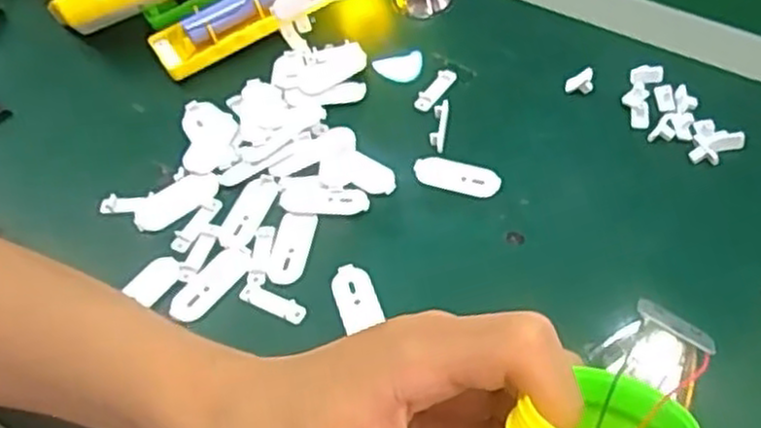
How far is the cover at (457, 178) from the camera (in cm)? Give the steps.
Endpoints: (413, 167), (500, 188)
Real span ≈ 5.2 cm
Apparent span = √((500 - 413)² + (188 - 167)²) = 89 px
Focal length ≈ 750 px
Depth = focal length · real span / apparent span = 750 · 5.2 / 89 = 43.8 cm
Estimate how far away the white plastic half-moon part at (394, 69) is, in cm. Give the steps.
Endpoints: (372, 69), (423, 58)
Real span ≈ 3.4 cm
Apparent span = √((423 - 372)² + (69 - 58)²) = 52 px
Depth = focal length · real span / apparent span = 750 · 3.4 / 52 = 49.0 cm
